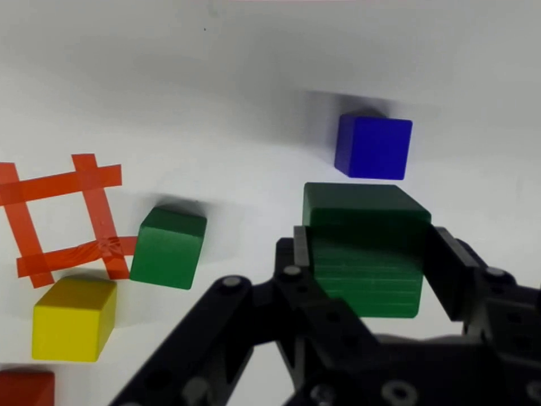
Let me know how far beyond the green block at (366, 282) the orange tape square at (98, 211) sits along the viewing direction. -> Around 19.8 cm.
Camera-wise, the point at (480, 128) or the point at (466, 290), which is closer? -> The point at (466, 290).
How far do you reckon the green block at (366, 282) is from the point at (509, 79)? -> Around 29.9 cm.
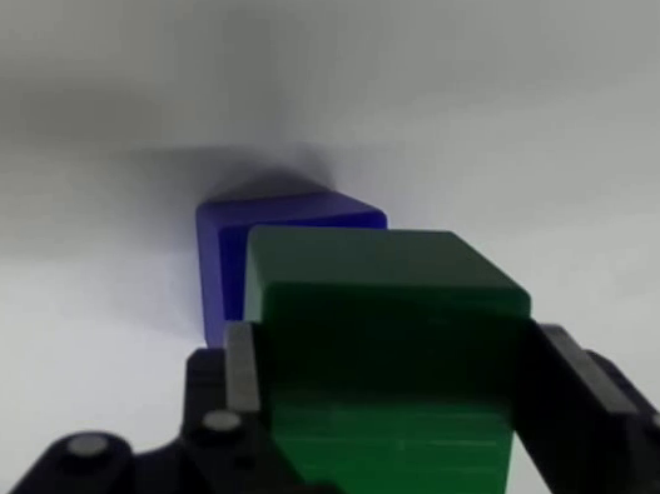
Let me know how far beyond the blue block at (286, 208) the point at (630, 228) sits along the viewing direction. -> Around 5.8 cm.
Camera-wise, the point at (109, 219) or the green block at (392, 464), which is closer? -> The green block at (392, 464).
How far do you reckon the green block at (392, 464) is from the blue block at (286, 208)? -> Around 11.9 cm.
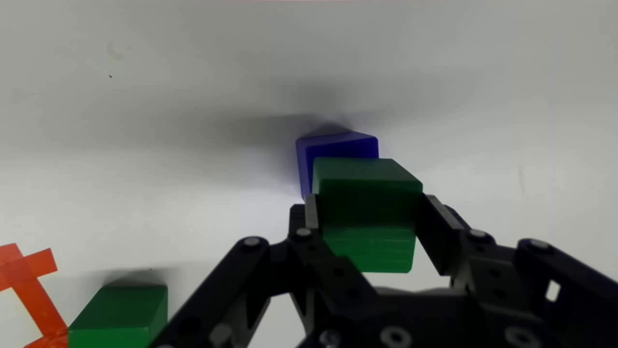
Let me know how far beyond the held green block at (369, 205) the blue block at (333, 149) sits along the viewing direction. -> Around 5.6 cm.
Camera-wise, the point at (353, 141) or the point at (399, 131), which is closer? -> The point at (353, 141).
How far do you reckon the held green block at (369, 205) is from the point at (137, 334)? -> Around 17.7 cm.
